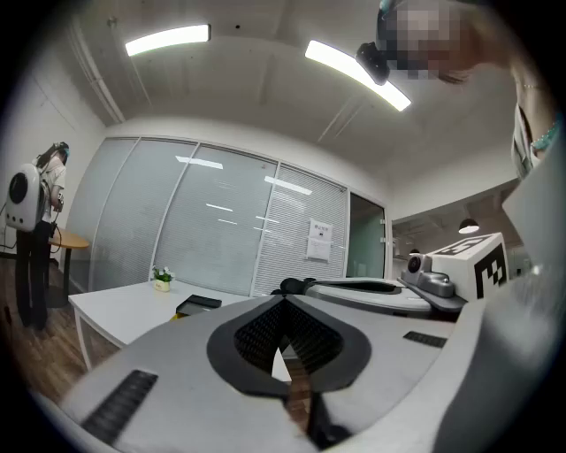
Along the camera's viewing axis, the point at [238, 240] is 1.39 m out.
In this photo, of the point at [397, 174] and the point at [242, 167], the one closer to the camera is the point at [242, 167].
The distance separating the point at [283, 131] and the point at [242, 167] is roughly 0.99 m.
